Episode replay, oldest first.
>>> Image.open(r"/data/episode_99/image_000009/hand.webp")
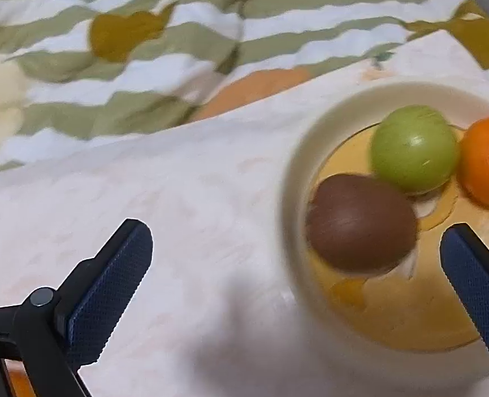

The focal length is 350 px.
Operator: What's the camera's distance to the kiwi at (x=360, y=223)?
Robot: 16.8 centimetres
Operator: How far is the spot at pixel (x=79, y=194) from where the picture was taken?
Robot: 24.7 centimetres
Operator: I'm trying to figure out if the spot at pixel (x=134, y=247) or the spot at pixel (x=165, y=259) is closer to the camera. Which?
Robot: The spot at pixel (x=134, y=247)
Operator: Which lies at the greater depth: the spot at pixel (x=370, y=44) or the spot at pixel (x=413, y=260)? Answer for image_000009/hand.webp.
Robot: The spot at pixel (x=370, y=44)
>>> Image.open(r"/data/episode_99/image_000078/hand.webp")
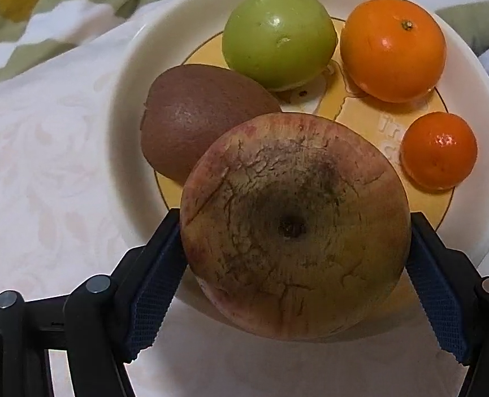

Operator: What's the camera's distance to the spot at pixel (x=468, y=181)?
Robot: 14.8 centimetres
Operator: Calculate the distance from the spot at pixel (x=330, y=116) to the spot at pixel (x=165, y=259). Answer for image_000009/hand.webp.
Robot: 14.0 centimetres
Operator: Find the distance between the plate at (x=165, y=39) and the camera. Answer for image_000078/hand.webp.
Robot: 16.9 centimetres
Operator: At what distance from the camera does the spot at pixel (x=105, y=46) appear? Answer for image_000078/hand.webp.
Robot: 20.7 centimetres
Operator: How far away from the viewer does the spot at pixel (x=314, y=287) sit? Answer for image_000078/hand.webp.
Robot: 8.6 centimetres
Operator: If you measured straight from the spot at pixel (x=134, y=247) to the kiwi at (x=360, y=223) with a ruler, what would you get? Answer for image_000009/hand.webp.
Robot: 11.1 centimetres
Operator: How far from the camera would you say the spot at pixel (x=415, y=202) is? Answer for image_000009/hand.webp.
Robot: 20.4 centimetres
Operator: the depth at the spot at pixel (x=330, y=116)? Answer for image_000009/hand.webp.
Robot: 20.9 centimetres
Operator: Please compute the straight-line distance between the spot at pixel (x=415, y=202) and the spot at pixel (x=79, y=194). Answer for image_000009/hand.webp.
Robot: 23.8 centimetres
